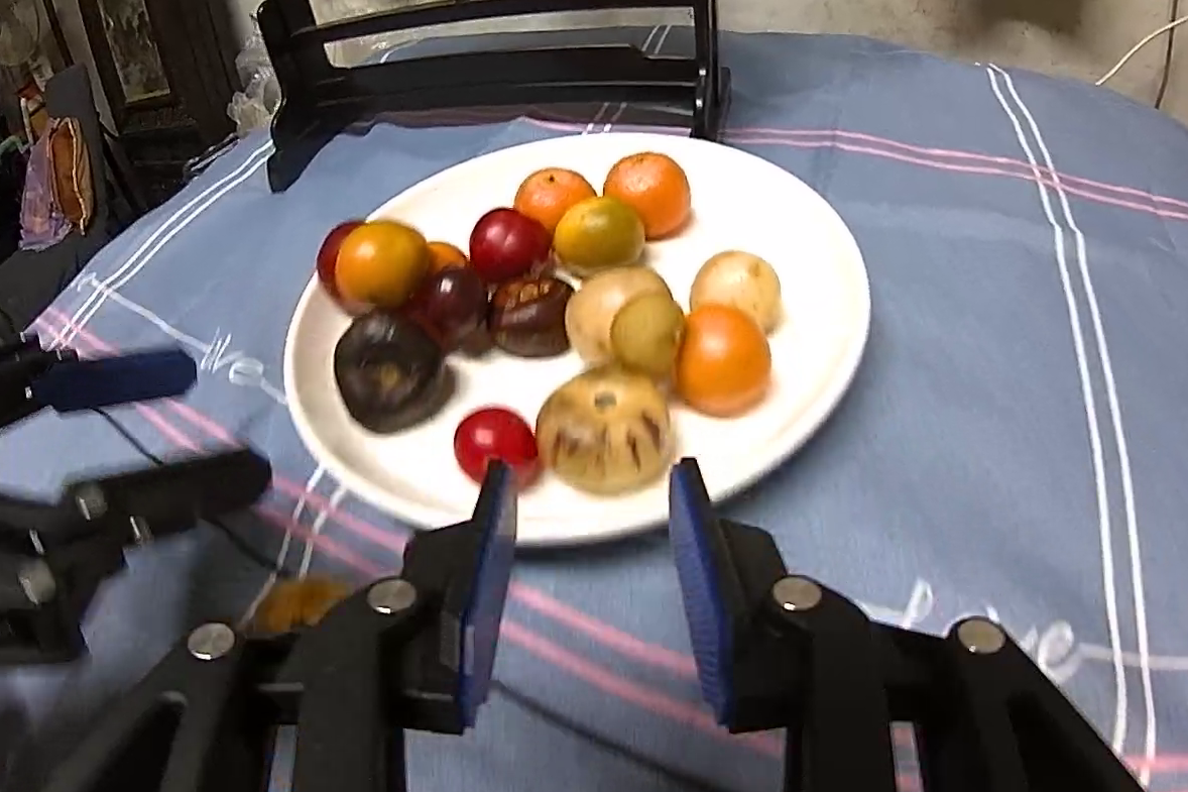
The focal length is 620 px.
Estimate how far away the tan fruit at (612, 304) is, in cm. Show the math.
Real span ≈ 4.3 cm
Endpoints: (572, 347), (647, 268)
Span in pixels = √((647 − 572)² + (347 − 268)²) = 109 px
Distance from the camera = focal length × real span ÷ span in pixels = 620 × 4.3 ÷ 109 = 24.5 cm
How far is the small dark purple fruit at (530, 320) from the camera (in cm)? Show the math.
Real span ≈ 3.5 cm
Endpoints: (529, 357), (533, 278)
Span in pixels = √((533 − 529)² + (357 − 278)²) = 79 px
Distance from the camera = focal length × real span ÷ span in pixels = 620 × 3.5 ÷ 79 = 27.5 cm
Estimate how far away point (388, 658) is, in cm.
6.7
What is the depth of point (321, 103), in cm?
48.2
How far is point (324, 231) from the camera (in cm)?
37.2
